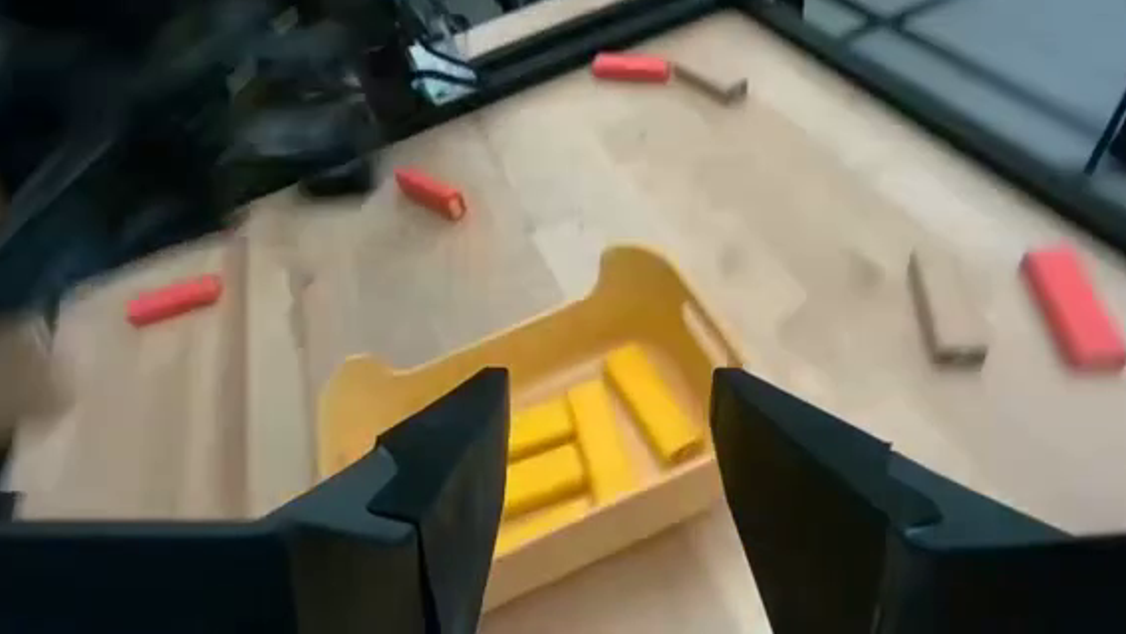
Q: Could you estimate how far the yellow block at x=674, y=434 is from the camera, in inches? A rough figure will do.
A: 13 in
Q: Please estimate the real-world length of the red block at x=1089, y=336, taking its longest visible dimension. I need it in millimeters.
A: 75 mm
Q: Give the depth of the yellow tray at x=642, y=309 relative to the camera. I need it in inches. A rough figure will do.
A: 15 in
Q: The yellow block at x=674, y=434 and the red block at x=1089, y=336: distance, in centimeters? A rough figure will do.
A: 22 cm
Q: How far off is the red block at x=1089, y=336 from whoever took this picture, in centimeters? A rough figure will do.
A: 33 cm
